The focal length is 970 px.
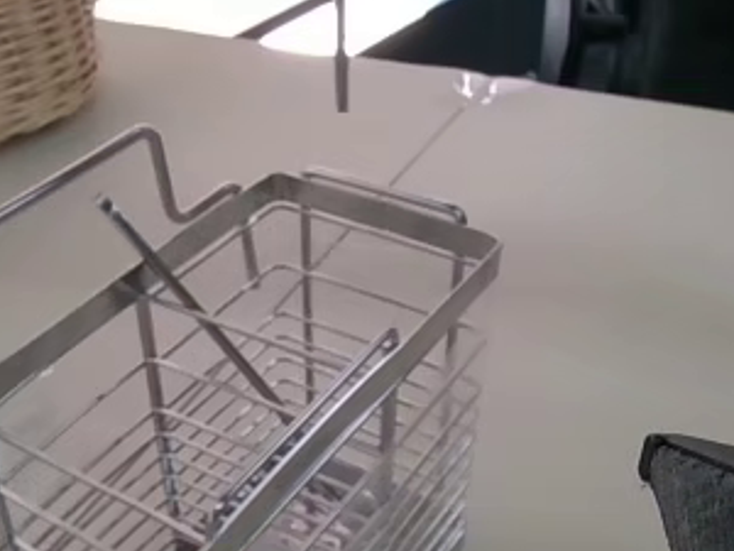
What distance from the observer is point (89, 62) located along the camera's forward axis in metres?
0.683

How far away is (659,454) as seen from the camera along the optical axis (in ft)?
0.348

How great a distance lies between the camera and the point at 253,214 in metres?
0.305

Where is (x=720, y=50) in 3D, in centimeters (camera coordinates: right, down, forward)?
(32.0, -20.3, 96.7)

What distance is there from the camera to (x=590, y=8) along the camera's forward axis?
1.272 metres

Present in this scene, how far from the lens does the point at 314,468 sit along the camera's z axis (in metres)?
0.212

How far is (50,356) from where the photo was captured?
0.241 metres

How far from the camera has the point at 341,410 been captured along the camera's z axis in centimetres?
21.9

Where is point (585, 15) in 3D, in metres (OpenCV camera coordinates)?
(0.262, -0.313, 1.274)

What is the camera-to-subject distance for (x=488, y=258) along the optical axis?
0.272m

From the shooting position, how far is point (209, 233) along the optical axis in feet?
0.948
